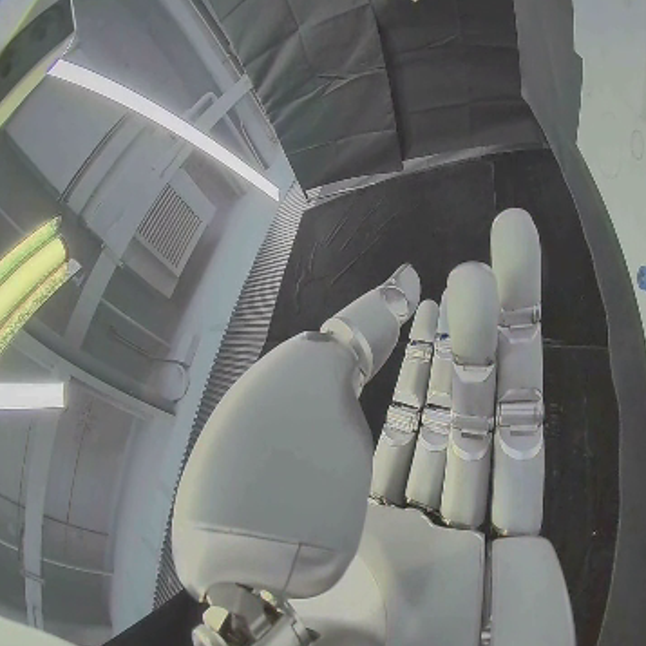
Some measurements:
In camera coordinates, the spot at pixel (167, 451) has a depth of 131 centimeters.
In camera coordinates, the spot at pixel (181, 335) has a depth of 161 centimeters.
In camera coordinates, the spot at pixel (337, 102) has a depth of 99 centimeters.
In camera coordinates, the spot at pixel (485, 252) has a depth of 72 centimeters.
